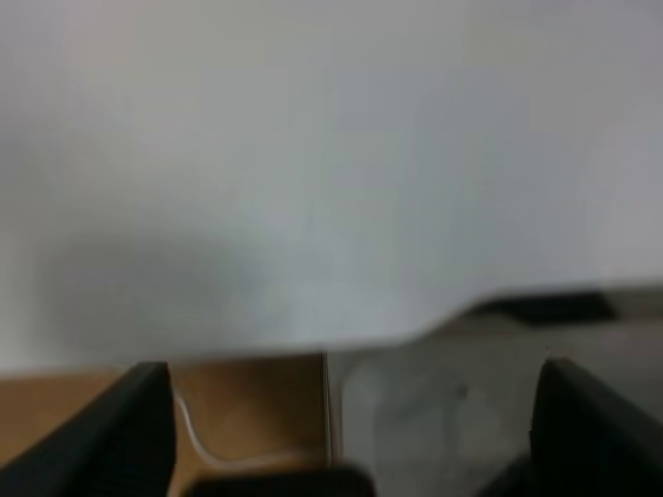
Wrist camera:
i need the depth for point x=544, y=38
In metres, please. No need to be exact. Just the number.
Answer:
0.26
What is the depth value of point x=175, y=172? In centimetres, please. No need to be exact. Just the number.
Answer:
26
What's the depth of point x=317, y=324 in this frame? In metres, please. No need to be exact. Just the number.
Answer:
0.29
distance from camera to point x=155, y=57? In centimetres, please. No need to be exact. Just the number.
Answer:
24
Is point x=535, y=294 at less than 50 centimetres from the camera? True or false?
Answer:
true
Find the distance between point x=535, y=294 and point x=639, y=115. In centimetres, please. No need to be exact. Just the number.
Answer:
9
